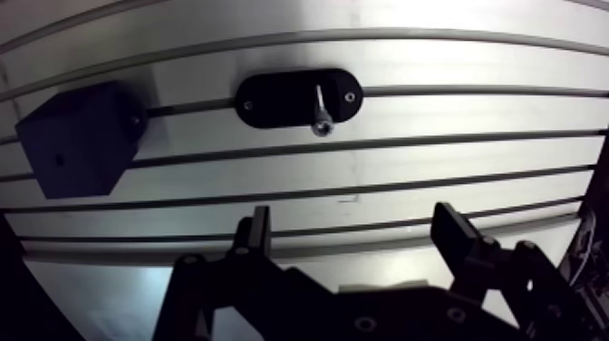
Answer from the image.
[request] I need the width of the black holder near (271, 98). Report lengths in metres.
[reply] 0.045 m
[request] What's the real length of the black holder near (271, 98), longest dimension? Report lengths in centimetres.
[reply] 10.5 cm
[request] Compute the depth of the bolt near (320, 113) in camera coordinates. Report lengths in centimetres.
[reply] 24.4 cm
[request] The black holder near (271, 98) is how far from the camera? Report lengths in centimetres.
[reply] 27.1 cm
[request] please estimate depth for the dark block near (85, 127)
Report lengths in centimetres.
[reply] 22.4 cm
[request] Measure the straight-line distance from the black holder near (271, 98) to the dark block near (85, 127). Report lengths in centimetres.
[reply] 14.7 cm
